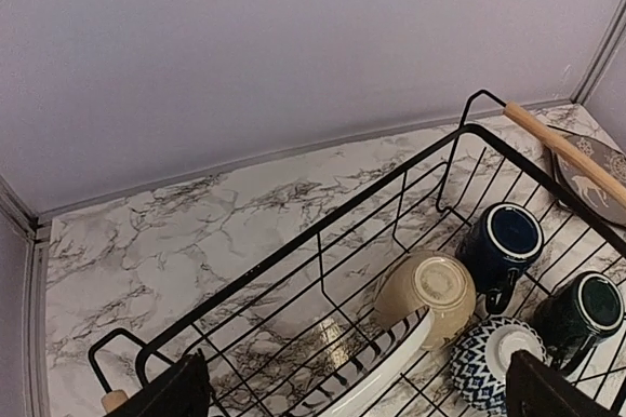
**Based on the photo, which is farther from the gripper's fingertips: the plate @ (359, 381) or the beige bowl @ (428, 278)?**
The beige bowl

**If the blue patterned bowl @ (481, 354) were slid to the beige bowl @ (428, 278), which way would it move in the image, down or up?**
Up

**Which horizontal direction does the dish rack @ (277, 332) take toward the beige bowl @ (428, 278) in this image, right or left?**
Right

**Compared with the plate @ (359, 381), is the blue patterned bowl @ (481, 354) on the right or the left in the picture?**
Right

**Looking at this image, if the gripper moves 7.9 cm forward, will the fingertips stop short of the blue patterned bowl @ (481, 354)?**
Yes

